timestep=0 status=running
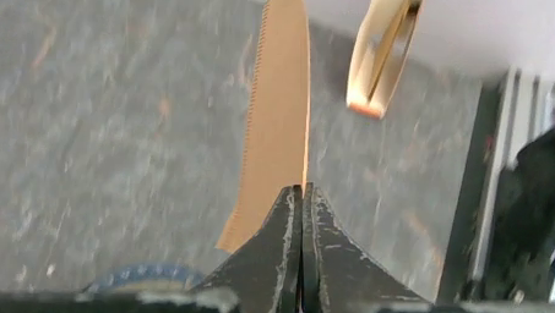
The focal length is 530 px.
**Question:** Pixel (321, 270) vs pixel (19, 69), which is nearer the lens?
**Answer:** Pixel (321, 270).

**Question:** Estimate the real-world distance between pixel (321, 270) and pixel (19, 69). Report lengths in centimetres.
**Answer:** ~66.4 cm.

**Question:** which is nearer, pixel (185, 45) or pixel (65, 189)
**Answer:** Pixel (65, 189).

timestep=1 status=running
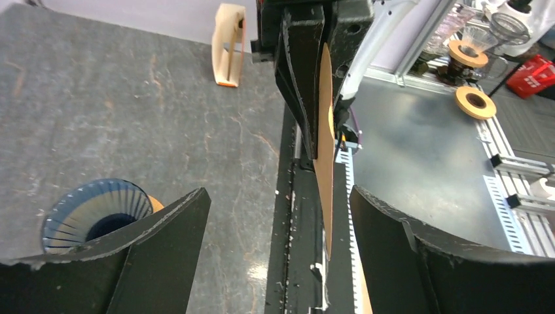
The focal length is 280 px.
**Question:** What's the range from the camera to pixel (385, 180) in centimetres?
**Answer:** ~61.1 cm.

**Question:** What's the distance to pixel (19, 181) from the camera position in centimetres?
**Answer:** ~46.3 cm.

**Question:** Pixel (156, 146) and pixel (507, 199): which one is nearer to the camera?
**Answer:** Pixel (156, 146).

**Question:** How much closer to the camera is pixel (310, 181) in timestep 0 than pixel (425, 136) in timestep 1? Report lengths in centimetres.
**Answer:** 11.0 cm.

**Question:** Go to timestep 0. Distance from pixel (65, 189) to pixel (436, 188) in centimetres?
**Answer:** ~41.4 cm.

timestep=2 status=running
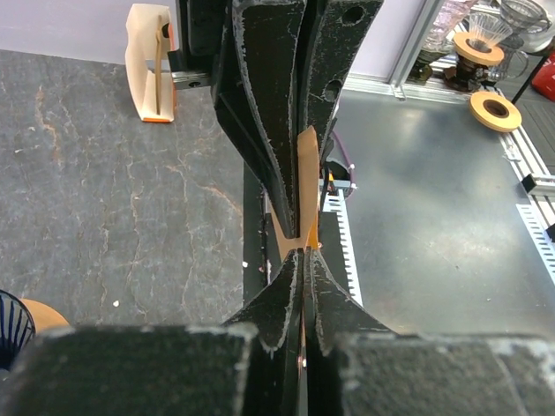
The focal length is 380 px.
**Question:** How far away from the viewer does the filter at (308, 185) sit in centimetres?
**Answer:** ~17.0 cm.

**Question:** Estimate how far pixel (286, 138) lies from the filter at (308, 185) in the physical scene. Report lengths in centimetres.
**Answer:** ~2.4 cm.

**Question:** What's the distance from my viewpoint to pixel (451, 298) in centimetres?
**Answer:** ~53.6 cm.

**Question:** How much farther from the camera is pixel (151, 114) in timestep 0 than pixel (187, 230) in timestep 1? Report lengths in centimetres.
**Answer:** 52.3 cm.

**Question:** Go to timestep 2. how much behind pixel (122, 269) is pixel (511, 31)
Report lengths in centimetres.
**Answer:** ~30.2 cm.

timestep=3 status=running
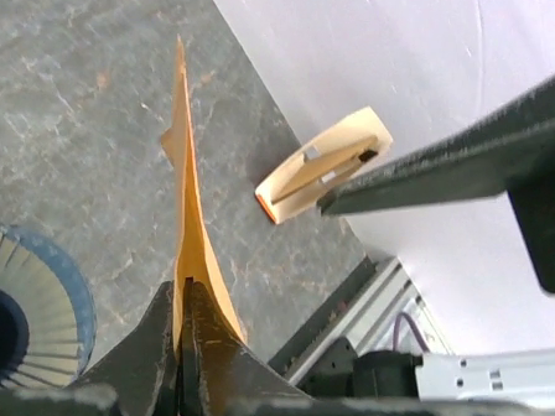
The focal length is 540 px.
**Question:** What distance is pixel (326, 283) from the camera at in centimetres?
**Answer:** ~72.8 cm.

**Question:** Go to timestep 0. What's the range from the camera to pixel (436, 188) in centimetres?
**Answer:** ~62.7 cm.

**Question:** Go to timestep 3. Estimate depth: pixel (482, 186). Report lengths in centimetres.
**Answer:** ~18.4 cm.

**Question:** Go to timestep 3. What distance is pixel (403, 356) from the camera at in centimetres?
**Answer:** ~53.9 cm.

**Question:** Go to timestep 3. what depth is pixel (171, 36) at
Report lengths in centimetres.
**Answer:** ~68.9 cm.

